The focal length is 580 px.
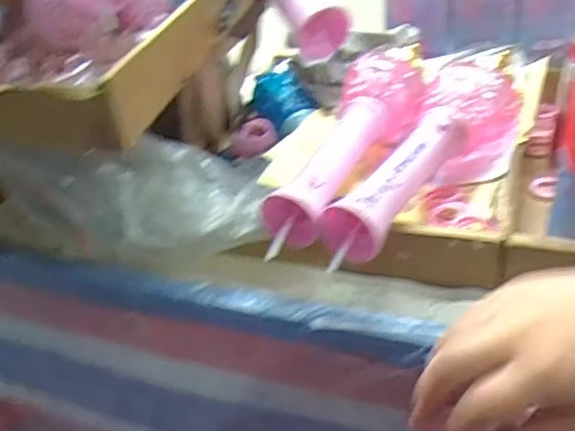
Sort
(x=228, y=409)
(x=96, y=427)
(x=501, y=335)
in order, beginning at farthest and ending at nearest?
(x=96, y=427) > (x=228, y=409) > (x=501, y=335)

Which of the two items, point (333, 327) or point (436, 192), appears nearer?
point (333, 327)

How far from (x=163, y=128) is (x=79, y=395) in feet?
0.956

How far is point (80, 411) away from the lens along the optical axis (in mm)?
633

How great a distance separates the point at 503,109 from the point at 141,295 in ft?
1.235

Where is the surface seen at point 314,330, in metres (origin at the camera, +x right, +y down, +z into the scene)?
(0.021, 0.086, 0.437)

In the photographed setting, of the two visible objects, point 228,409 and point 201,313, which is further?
point 228,409

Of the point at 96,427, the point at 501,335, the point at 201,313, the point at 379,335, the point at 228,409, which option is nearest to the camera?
the point at 501,335

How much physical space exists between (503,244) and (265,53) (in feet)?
1.564

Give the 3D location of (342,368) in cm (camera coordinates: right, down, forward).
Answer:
(4.2, 11.6, 44.3)

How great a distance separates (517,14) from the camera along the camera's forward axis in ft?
2.589

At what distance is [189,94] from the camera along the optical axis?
0.577 metres

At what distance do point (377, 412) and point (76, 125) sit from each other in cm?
31.2

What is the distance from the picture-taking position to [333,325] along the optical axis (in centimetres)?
43.2

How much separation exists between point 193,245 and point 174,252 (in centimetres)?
1.8

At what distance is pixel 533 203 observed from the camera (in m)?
0.560

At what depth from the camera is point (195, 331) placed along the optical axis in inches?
18.99

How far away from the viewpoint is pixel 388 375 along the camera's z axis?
0.425m

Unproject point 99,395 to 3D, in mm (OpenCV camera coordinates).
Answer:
(-186, 178, 589)

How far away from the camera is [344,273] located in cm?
50.6

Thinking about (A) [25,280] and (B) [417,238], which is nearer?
(B) [417,238]

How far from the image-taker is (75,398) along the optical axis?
61.7 cm

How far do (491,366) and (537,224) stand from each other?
0.304m
